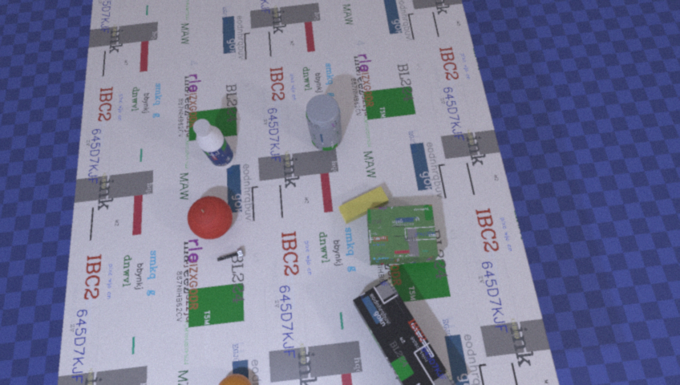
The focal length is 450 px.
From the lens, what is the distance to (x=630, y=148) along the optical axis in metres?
1.593

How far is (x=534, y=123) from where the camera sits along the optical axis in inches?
64.55

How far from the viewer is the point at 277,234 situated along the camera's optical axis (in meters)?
0.898

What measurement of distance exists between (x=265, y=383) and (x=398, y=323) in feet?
0.872

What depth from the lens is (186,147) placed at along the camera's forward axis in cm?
97.0

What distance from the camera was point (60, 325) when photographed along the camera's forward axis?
1.465 metres

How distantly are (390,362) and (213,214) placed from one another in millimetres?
409

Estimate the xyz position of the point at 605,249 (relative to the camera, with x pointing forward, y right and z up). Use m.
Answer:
(1.479, 0.869, -0.185)

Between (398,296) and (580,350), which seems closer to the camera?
(398,296)

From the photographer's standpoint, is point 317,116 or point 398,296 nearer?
point 398,296

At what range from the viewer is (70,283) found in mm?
881

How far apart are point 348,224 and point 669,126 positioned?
1395mm

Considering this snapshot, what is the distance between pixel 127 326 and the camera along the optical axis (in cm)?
85.0

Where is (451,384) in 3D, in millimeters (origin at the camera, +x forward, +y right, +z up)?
(729, 179, -309)

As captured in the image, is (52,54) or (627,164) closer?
(627,164)

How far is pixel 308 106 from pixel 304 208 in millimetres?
206

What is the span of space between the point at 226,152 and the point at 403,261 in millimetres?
407

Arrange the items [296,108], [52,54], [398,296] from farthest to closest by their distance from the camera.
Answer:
1. [52,54]
2. [296,108]
3. [398,296]

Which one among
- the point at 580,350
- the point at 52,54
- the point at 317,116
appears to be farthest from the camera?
the point at 52,54

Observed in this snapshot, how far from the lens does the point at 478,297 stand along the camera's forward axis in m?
0.842

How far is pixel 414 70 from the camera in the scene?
1012mm

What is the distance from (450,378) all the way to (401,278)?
0.198m

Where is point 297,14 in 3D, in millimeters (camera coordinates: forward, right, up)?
(1077, -100, 425)
